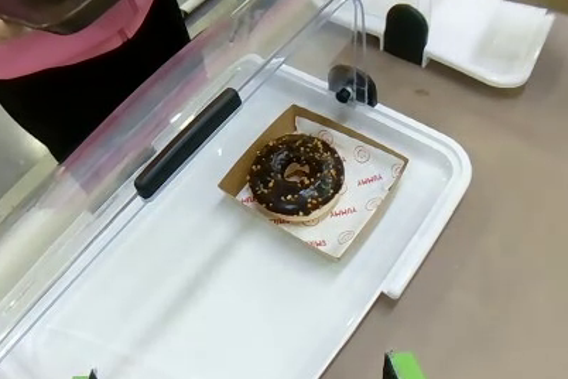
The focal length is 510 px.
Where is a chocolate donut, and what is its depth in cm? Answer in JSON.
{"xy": [296, 176], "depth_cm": 49.3}
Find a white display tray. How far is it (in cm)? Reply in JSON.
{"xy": [208, 321], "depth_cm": 46.0}
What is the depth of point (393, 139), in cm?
50.6
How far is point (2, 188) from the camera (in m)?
1.837
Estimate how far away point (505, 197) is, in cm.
46.9
